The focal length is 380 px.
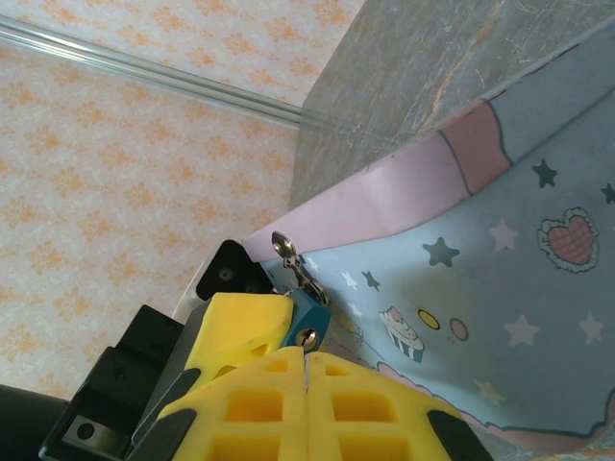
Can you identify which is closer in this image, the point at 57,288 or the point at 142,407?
the point at 142,407

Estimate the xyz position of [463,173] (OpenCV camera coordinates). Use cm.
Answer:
(3.0, -1.1, 7.5)

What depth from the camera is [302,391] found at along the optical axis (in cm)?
7.0

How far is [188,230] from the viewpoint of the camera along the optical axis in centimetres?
73.7

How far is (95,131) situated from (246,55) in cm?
32.5

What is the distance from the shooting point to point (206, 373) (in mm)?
124

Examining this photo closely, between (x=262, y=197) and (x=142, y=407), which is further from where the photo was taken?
(x=262, y=197)

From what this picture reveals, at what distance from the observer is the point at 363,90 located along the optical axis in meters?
0.481

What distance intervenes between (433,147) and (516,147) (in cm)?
1.8

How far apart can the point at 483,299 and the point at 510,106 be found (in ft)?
0.134

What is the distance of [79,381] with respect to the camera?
62.2 cm

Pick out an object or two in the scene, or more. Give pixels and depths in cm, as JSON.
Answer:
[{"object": "cartoon-printed tin box", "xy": [500, 240], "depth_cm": 8.0}, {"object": "teal padlock", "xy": [312, 317], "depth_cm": 12.8}]

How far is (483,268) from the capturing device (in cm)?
8.1

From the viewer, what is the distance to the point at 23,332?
61.2 cm

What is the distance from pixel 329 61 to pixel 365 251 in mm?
646

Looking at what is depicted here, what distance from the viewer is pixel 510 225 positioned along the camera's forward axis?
0.261ft

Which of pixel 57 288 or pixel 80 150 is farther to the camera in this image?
pixel 80 150

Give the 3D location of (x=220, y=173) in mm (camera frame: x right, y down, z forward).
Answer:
(-190, -113, 785)
